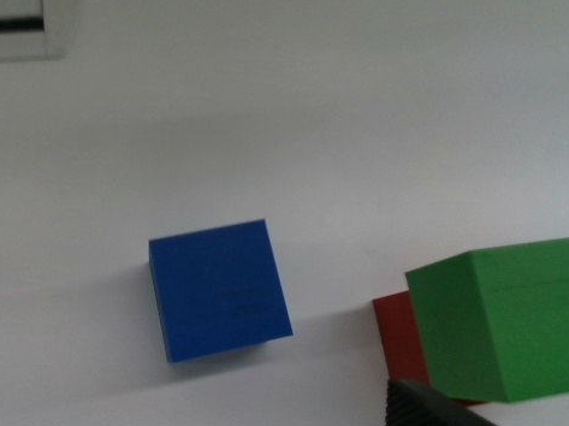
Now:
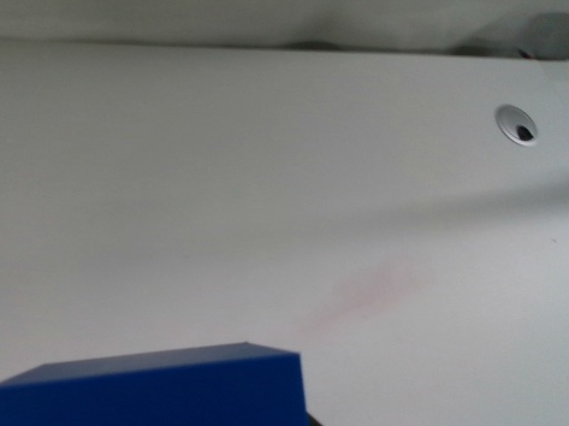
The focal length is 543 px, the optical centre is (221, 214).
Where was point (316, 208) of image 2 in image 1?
out of view
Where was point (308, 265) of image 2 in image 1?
out of view
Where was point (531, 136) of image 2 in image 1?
out of view
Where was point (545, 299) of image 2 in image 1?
out of view
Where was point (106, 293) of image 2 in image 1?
[388, 172]
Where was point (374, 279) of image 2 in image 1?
out of view
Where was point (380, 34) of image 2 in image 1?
out of view
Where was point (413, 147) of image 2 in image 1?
out of view
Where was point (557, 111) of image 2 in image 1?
out of view
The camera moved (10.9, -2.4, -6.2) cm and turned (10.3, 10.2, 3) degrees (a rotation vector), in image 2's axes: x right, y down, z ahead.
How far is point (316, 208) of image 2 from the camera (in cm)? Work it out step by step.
Match in image 1: out of view, so can't triangulate
Depth by eye ≈ 38.3 cm
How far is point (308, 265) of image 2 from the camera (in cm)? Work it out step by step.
Match in image 1: out of view, so can't triangulate
Depth by eye ≈ 37.0 cm
